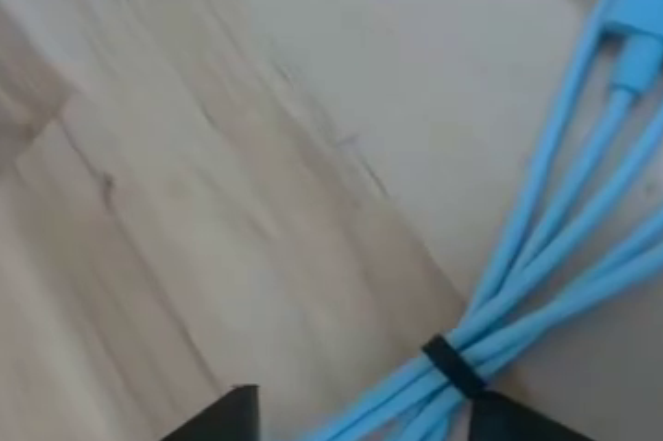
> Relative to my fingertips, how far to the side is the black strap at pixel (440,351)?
1.0 cm to the right
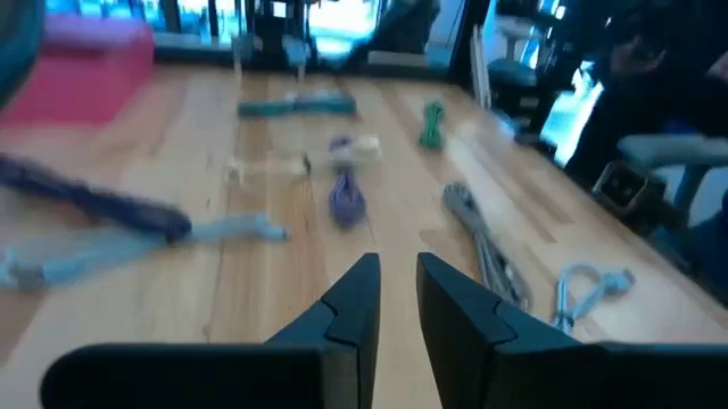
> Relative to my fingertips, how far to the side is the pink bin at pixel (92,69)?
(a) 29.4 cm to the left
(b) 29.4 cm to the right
(a)
